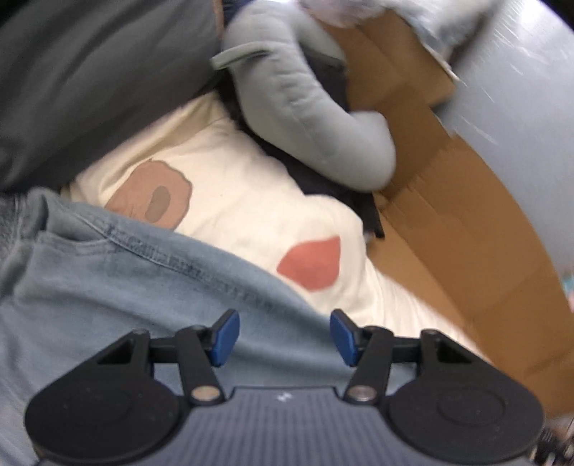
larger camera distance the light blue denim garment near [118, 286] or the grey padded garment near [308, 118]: grey padded garment
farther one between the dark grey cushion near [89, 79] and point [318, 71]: point [318, 71]
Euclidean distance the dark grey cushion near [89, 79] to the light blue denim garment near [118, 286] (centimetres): 16.9
